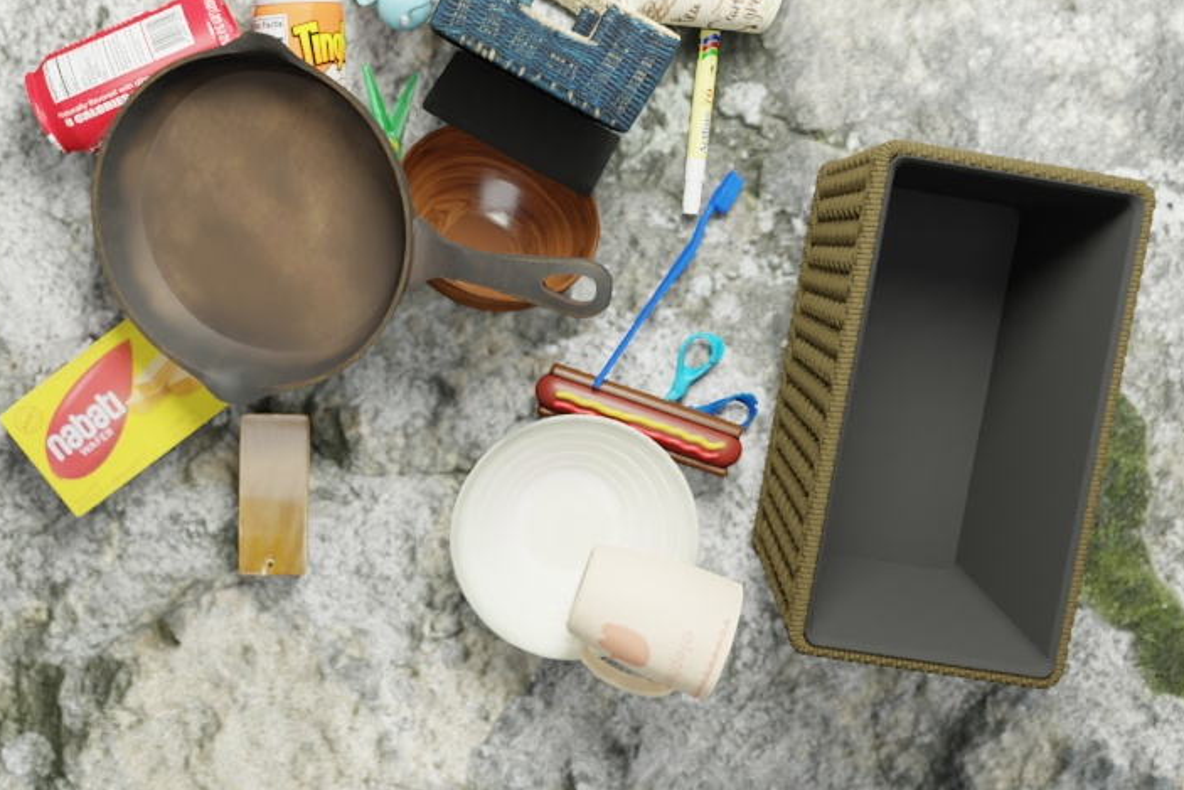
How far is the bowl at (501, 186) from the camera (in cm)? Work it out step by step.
Edge pixels: (402, 161), (593, 256)
Real size ~ 14.9 cm
Apparent size = sqrt((593 - 402)**2 + (256 - 161)**2) = 213 px
Focal length ~ 1550 px
Depth = focal length * real size / apparent size = 1550 * 14.9 / 213 = 108.4 cm
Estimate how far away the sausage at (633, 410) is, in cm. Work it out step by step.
Edge pixels: (536, 384), (741, 454)
Real size ~ 15.5 cm
Apparent size = sqrt((741 - 536)**2 + (454 - 384)**2) = 217 px
Depth = focal length * real size / apparent size = 1550 * 15.5 / 217 = 110.7 cm
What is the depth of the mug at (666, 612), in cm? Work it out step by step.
Edge pixels: (570, 606), (730, 652)
Real size ~ 11.4 cm
Apparent size = sqrt((730 - 570)**2 + (652 - 606)**2) = 166 px
Depth = focal length * real size / apparent size = 1550 * 11.4 / 166 = 106.4 cm
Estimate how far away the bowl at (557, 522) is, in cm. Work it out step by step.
Edge pixels: (471, 608), (664, 450)
Real size ~ 18.0 cm
Apparent size = sqrt((664 - 471)**2 + (608 - 450)**2) = 249 px
Depth = focal length * real size / apparent size = 1550 * 18.0 / 249 = 112.0 cm
